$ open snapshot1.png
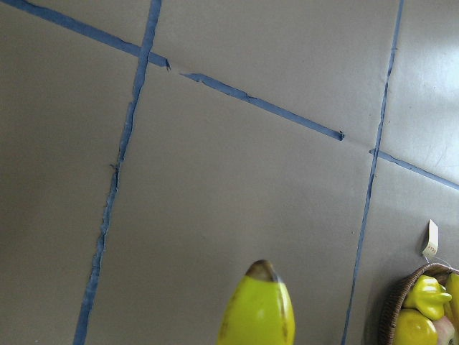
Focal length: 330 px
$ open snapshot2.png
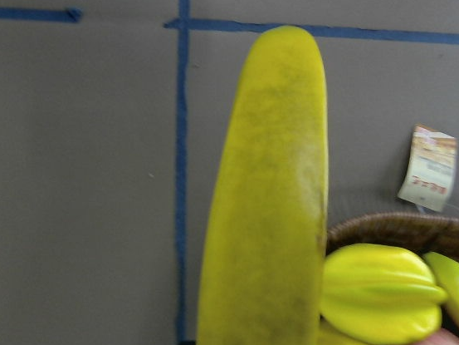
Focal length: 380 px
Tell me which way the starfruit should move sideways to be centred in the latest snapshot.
left
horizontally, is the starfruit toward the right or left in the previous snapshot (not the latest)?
right
